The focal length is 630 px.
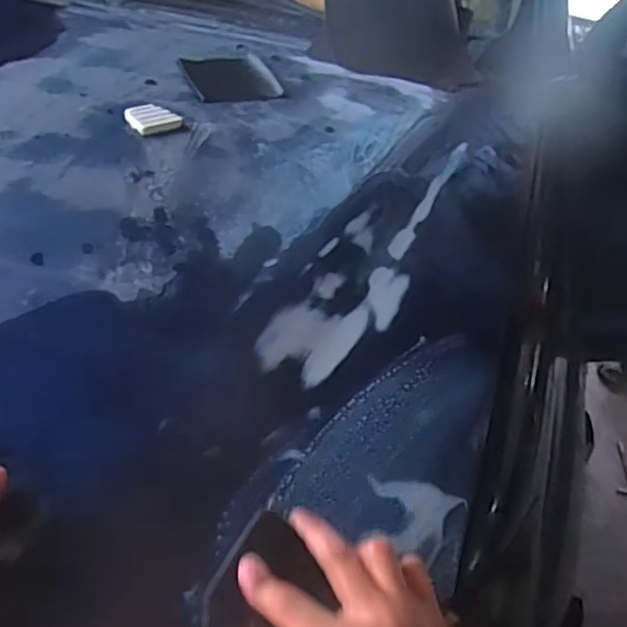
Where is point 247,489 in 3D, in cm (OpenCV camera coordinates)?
(-4.7, 12.5, 44.6)

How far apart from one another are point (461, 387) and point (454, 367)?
0.82 inches

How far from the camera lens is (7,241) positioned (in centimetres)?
55.7

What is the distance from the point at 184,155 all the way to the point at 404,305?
0.302 metres

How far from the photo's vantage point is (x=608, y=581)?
63.69 inches

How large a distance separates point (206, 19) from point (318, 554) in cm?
97.1

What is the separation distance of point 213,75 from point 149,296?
1.492 ft

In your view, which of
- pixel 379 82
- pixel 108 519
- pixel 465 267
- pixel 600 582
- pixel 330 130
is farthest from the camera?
pixel 600 582

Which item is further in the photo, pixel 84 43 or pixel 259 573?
pixel 84 43

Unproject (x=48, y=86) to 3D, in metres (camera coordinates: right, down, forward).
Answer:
(-0.336, -0.288, 0.787)

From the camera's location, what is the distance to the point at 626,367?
94.58 inches

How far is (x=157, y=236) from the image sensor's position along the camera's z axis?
58.8 cm

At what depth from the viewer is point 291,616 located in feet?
1.189

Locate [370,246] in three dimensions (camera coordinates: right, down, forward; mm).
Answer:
(57, -68, 633)

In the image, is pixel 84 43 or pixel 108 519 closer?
pixel 108 519

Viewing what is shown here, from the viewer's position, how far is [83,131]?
708 mm

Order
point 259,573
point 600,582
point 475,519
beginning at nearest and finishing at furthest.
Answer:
point 259,573, point 475,519, point 600,582

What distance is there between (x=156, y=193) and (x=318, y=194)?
0.169 metres

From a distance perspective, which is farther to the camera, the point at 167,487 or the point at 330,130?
the point at 330,130

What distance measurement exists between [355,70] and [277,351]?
0.582 meters

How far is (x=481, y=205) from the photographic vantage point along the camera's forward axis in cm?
73.3

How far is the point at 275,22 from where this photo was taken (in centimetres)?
108.5

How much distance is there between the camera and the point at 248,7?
1.104 meters
